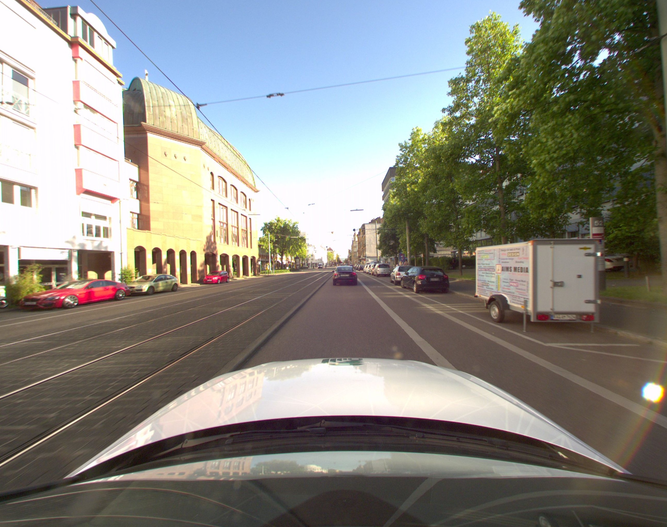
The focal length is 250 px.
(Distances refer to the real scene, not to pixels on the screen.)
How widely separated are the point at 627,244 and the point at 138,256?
33.0 m

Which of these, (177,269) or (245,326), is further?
(177,269)

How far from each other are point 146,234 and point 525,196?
2640 centimetres

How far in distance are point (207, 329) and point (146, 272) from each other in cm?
1944

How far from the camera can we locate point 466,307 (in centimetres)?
885

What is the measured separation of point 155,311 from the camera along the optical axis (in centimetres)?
970

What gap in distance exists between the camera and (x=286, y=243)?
3047 inches

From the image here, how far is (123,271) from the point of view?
18948 mm

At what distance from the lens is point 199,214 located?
29.3 metres

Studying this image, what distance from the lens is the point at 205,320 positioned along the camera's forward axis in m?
7.58

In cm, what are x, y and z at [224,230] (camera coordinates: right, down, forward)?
(-1535, -464, 3601)

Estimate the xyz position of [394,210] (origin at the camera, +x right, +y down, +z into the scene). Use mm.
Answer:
(6946, -5919, 28104)

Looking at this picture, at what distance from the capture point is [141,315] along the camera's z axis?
30.0 ft

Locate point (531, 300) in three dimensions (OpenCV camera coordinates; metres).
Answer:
(4.38, 0.80, 5.45)

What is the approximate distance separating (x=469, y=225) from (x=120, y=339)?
53.4 feet

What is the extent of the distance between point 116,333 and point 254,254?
41756 millimetres

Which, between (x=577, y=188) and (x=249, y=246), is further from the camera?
(x=249, y=246)

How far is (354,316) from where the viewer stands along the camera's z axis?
7680mm

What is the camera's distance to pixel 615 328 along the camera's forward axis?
17.2ft

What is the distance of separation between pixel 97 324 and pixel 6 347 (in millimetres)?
2180

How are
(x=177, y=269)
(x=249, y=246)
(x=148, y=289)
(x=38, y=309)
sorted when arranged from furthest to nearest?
1. (x=249, y=246)
2. (x=177, y=269)
3. (x=148, y=289)
4. (x=38, y=309)

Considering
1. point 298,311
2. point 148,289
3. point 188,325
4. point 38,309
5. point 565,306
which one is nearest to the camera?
point 565,306

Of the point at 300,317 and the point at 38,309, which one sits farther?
the point at 38,309
